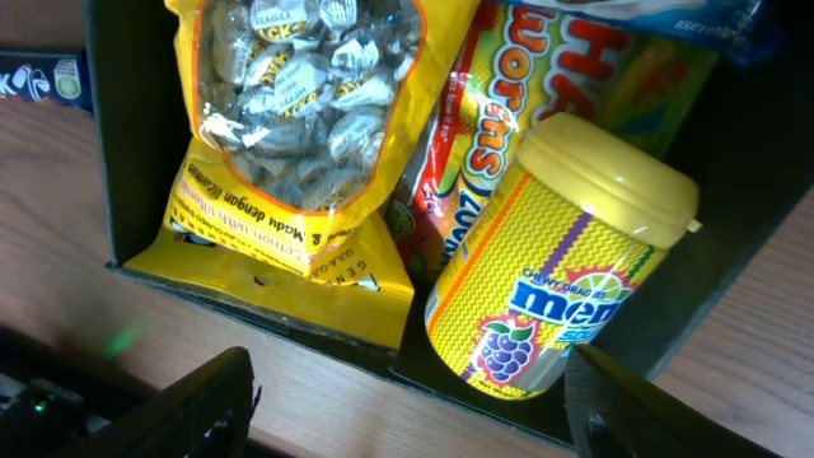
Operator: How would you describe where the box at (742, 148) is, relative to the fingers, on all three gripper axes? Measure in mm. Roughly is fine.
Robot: 97 millimetres to the right, 43 millimetres up, 45 millimetres forward
